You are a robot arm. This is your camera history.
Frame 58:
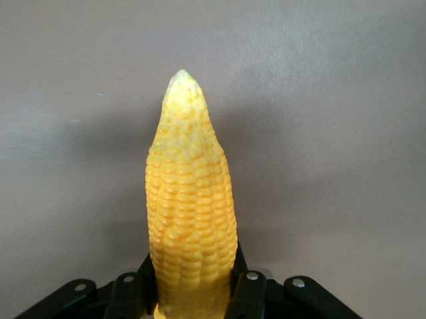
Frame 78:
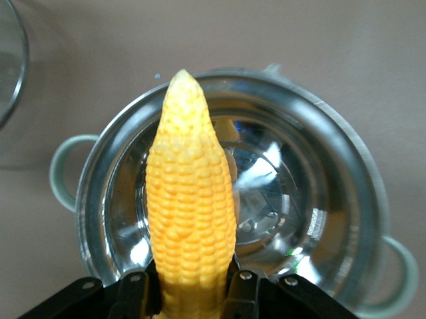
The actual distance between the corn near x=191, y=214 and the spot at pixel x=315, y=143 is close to 13cm.
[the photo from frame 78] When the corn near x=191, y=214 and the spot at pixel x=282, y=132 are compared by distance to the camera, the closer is the corn near x=191, y=214.
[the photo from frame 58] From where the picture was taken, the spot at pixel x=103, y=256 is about 19cm away.
